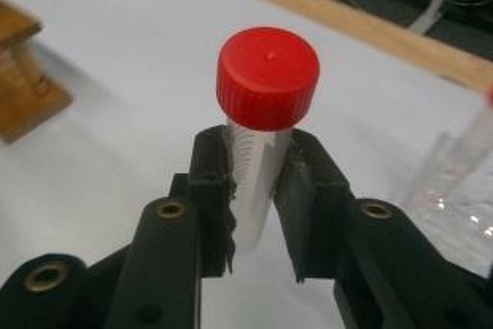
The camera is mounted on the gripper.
Would a 0.3in slot accommodate the red cap at <267, 65> widthwise? (Y/N)
N
